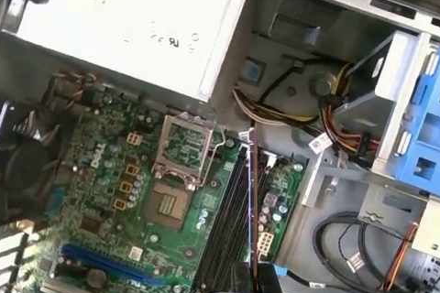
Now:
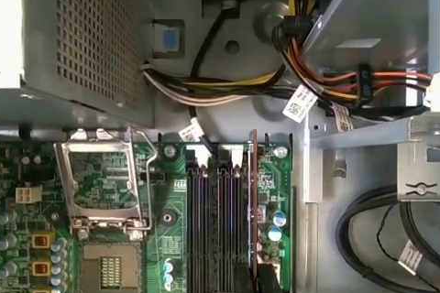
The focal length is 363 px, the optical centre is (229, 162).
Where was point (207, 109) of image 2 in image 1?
[262, 125]
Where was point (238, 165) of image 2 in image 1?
[270, 166]
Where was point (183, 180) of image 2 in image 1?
[232, 164]
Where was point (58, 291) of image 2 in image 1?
[131, 204]
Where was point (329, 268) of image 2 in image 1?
[302, 250]
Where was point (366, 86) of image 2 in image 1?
[363, 146]
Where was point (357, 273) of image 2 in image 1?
[319, 259]
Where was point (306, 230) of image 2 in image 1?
[296, 222]
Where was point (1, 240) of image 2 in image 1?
[108, 160]
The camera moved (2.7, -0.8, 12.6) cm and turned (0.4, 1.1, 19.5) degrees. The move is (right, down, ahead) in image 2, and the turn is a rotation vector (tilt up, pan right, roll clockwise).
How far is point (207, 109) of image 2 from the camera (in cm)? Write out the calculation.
Match in image 1: (262, 125)
Lens distortion: small
With the camera's turn undone = (262, 125) rotated by (-0.4, -1.1, -19.5) degrees = (241, 120)
Parallax in x = 241 - 207 = 34 px
Pixels from centre = 241 - 229 = 12 px
Depth = (focal length * move right - pixels from centre * move ahead) / parallax = (363 * 2.7 - 12 * 12.6) / 34 = (980.1 - 151.2) / 34 = 828.9 / 34 = 24.4 cm
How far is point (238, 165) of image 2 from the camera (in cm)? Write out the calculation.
Match in image 1: (270, 166)
Lens distortion: small
With the camera's turn undone = (270, 166) rotated by (-0.4, -1.1, -19.5) degrees = (263, 156)
Parallax in x = 263 - 238 = 25 px
Pixels from centre = 263 - 229 = 34 px
Depth = (focal length * move right - pixels from centre * move ahead) / parallax = (363 * 2.7 - 34 * 12.6) / 25 = (980.1 - 428.4) / 25 = 551.7 / 25 = 22.1 cm
